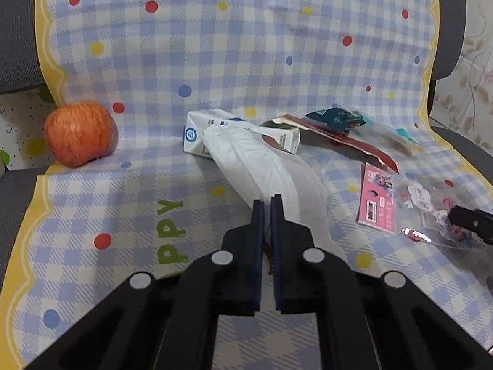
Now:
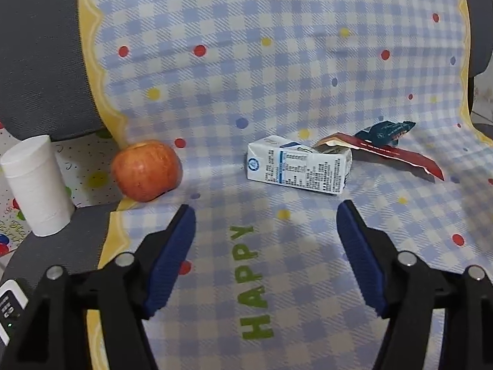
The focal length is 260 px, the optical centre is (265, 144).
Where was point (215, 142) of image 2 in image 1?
[155, 110]
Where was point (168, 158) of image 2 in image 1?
[102, 120]
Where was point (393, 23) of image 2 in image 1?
[360, 10]
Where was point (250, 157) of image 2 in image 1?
[188, 127]
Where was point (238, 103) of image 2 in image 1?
[183, 68]
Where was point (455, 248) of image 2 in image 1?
[411, 245]
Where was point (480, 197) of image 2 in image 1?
[435, 197]
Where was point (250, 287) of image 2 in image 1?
[174, 269]
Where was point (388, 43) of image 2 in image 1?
[351, 29]
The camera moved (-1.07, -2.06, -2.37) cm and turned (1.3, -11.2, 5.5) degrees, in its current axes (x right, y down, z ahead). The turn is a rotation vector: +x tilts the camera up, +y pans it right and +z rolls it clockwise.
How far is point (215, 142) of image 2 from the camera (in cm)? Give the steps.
Same point in image 1: (155, 110)
Lens distortion: too large to triangulate
Estimated depth ≈ 32.0 cm
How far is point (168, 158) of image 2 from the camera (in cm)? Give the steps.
Same point in image 1: (102, 120)
Lens distortion: too large to triangulate
Estimated depth ≈ 27.6 cm
